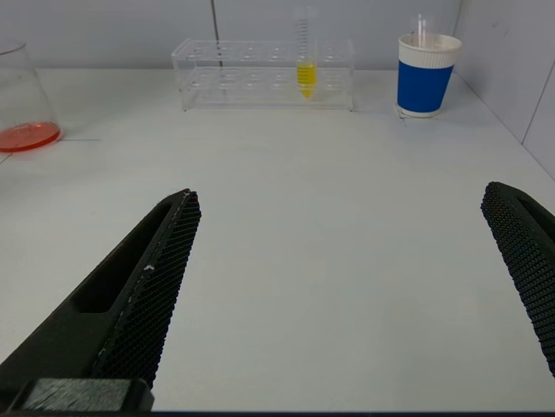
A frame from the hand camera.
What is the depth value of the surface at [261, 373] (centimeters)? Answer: That's 22.4 centimeters.
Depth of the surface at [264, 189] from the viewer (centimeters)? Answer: Approximately 37.4 centimeters.
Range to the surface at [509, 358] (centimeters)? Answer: The camera is 21.8 centimeters from the surface at [509, 358].
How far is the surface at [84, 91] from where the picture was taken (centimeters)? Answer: 60.5 centimeters or so.
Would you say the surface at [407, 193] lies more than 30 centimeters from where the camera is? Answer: yes
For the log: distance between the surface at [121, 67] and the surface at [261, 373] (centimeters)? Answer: 64.6 centimeters or so.
